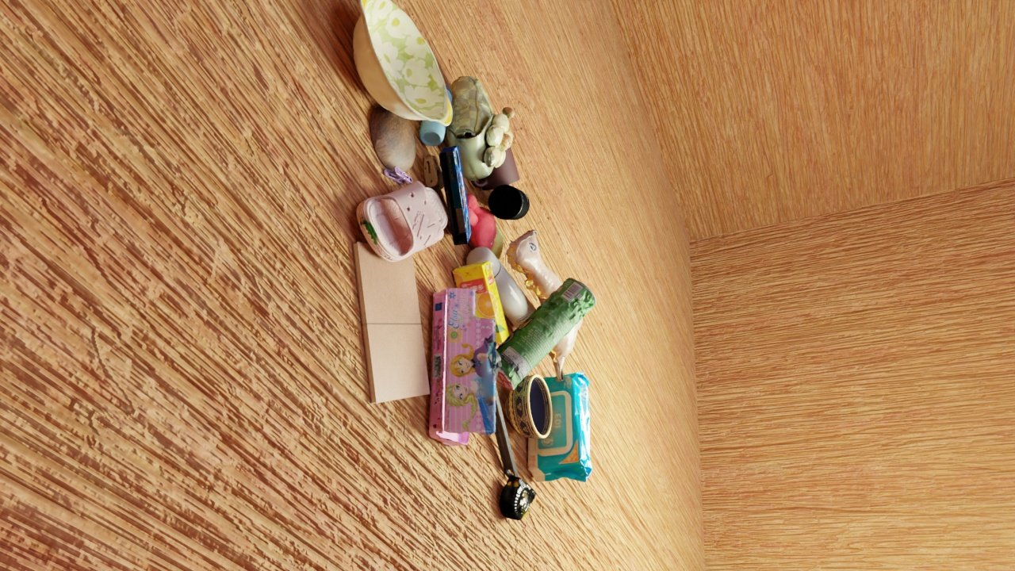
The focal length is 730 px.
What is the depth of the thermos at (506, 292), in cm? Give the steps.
Edge pixels: (474, 248), (525, 321)
Real span across the line of sight ≈ 16.1 cm
Apparent span = √((525 - 474)² + (321 - 248)²) = 89 px
Depth = focal length · real span / apparent span = 730 · 16.1 / 89 = 132.1 cm
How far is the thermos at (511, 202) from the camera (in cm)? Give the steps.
Edge pixels: (487, 202), (529, 202)
Real span across the line of sight ≈ 7.9 cm
Apparent span = 529 - 487 = 42 px
Depth = focal length · real span / apparent span = 730 · 7.9 / 42 = 137.3 cm
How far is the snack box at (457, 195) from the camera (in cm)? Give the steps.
Edge pixels: (449, 146), (463, 244)
Real span across the line of sight ≈ 16.0 cm
Apparent span = √((463 - 449)² + (244 - 146)²) = 99 px
Depth = focal length · real span / apparent span = 730 · 16.0 / 99 = 118.0 cm
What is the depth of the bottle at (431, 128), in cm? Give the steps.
Edge pixels: (445, 87), (435, 146)
Real span across the line of sight ≈ 9.8 cm
Apparent span = √((445 - 435)² + (146 - 87)²) = 60 px
Depth = focal length · real span / apparent span = 730 · 9.8 / 60 = 119.2 cm
